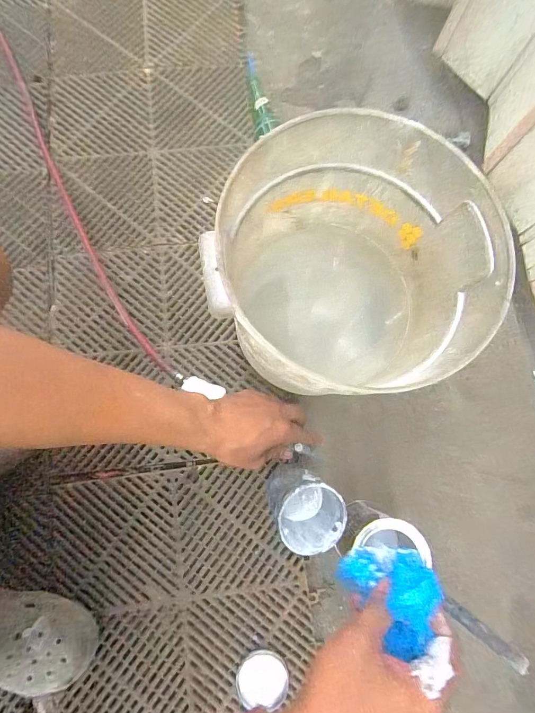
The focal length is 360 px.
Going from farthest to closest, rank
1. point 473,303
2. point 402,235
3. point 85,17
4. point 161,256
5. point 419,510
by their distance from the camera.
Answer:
point 85,17
point 161,256
point 419,510
point 402,235
point 473,303

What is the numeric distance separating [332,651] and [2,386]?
304mm

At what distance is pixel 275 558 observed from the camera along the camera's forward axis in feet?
1.920

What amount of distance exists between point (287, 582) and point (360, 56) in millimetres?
1056

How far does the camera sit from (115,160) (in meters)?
0.709

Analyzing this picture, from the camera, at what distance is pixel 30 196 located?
68.7 cm

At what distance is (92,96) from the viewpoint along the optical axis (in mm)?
741

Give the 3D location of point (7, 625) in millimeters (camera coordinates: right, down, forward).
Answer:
(-357, 369, 497)

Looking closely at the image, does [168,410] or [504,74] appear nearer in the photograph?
[168,410]

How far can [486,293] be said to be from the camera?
408 mm

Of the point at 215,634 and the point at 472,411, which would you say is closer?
the point at 215,634

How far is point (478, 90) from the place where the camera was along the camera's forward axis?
68.5 centimetres

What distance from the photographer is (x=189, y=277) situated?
0.672 m

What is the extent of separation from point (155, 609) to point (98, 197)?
72.6 centimetres

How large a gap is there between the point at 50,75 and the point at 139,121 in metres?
0.197

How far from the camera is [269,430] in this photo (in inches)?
16.42

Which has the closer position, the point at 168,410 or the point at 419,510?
the point at 168,410

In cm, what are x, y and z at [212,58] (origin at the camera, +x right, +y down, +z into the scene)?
(-11.5, -62.2, 75.5)

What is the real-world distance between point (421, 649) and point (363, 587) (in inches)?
2.32

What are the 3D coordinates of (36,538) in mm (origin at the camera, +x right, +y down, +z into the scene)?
(-371, 293, 580)

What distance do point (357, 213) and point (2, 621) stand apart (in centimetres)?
77.2

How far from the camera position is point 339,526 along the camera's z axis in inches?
16.81

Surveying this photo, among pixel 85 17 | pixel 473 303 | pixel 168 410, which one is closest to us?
pixel 168 410
